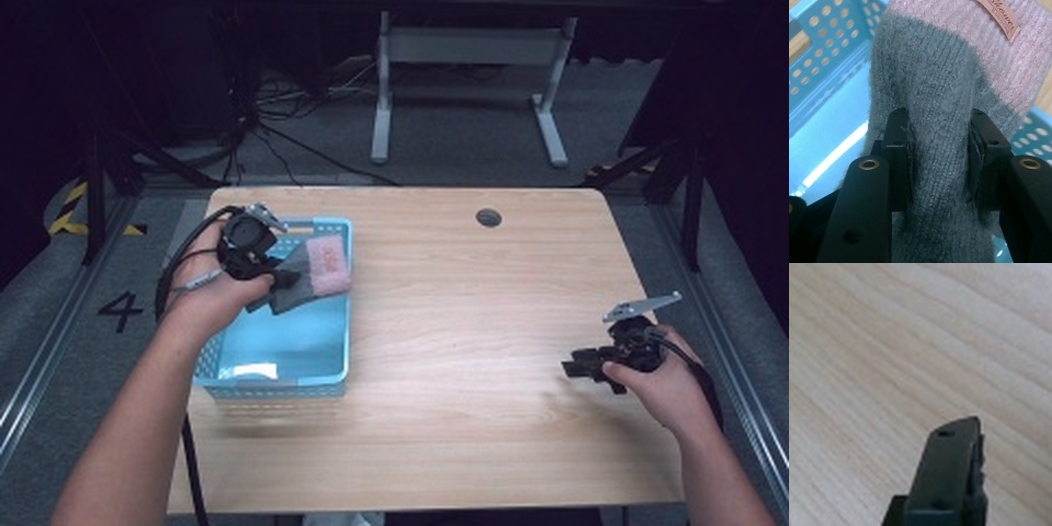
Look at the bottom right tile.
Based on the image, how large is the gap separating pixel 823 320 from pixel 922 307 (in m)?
0.034

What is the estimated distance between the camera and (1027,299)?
0.163 metres

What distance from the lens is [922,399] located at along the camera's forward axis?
0.164 metres

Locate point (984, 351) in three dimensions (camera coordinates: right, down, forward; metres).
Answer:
(0.019, -0.013, 0.162)

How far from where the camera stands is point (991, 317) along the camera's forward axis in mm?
165

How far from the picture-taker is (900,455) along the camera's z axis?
160mm

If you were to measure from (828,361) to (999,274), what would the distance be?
5.9 centimetres

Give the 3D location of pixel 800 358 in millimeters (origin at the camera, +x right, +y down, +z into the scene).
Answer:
(-37, -11, 185)

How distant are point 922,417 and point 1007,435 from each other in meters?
0.026

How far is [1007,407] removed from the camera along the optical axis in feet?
0.503

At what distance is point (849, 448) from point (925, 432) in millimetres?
24

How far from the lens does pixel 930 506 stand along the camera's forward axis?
7.3cm

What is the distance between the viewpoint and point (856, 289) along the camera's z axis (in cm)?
18.6

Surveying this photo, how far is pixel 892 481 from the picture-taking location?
15.8cm

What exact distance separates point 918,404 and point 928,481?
84 millimetres

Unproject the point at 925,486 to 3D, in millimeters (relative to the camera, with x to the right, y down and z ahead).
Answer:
(1, 13, 78)

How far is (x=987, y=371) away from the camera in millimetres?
159
